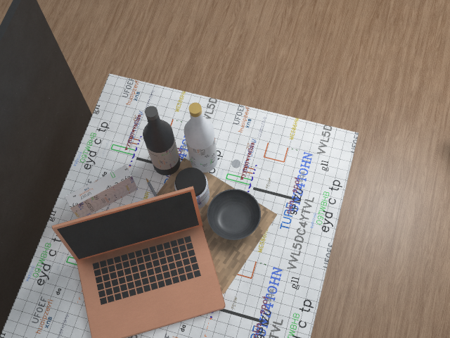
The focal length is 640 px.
Operator: What's the 3D distance the jar at pixel <195, 180> to the bottle at pixel <160, 143>? Tell me briefly.
Robot: Between the jar at pixel <195, 180> and the bottle at pixel <160, 143>, the distance is 14 centimeters.
Operator: how long is the thing, the box
Tell me briefly.
Robot: The maximum extent of the box is roughly 18 centimeters.
Operator: Does the width of the bowl exceed 30 centimeters? Answer yes or no.
Robot: no
Operator: What depth would a depth sensor at the camera report for the jar? Tell me briefly.
Robot: Along the camera's viewing axis, the jar is 165 centimeters out.
